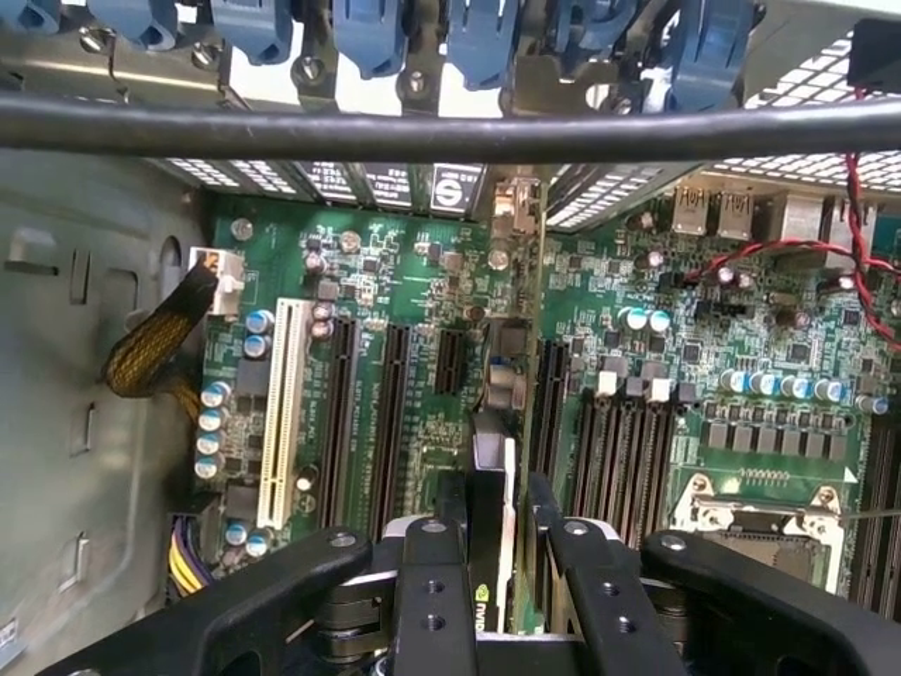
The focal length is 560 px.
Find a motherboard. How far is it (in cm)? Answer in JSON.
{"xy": [690, 395], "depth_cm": 20.7}
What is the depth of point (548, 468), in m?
0.215
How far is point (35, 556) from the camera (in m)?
0.142
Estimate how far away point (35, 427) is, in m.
0.136
